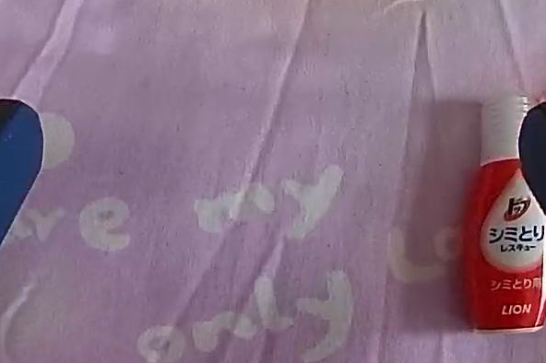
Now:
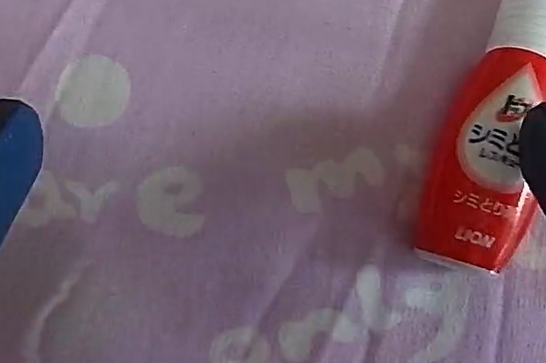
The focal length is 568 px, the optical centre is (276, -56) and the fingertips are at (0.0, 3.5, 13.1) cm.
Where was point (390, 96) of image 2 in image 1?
[278, 140]
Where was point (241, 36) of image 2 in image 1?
[158, 94]
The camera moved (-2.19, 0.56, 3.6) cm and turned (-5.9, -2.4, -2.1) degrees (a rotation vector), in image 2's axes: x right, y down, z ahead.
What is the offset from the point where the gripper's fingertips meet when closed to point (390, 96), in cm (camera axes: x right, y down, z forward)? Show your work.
In image 1: (278, 140)
Lens distortion: small
Corrected for the turn = (278, 140) rotated by (5.9, 2.4, 2.1) degrees = (295, 77)
Shift in x = 295 - 390 = -95 px
Pixels from centre = 295 - 276 = 19 px
Depth = (focal length · move right - pixels from centre · move ahead) / shift = (568 · (-2.19) - 19 · 3.6) / (-95) = (-1243.92 - 68.4) / (-95) = -1312.32 / (-95) = 13.8 cm
Right of the camera ≈ 2.9 cm
Down from the camera ≈ 3.8 cm
From the fingertips = (right, down, depth) - fingertips = (2.9, 3.8, 13.8) - (0.0, 3.5, 13.1) = (2.9, 0.3, 0.7) cm
Between the fingers? maybe
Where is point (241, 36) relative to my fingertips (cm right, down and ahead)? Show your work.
In image 1: (158, 94)
Lens distortion: too large to triangulate
Estimated depth ≈ 13.6 cm
Right of the camera = (x - centre x) · depth / focal length = (241 - 276) · 13.6 / 568 = -0.8 cm
Down from the camera = (y - centre y) · depth / focal length = (36 - (-56)) · 13.6 / 568 = 2.2 cm
From the fingertips = (right, down, depth) - fingertips = (-0.8, 2.2, 13.6) - (0.0, 3.5, 13.1) = (-0.8, -1.3, 0.5) cm
Between the fingers? maybe
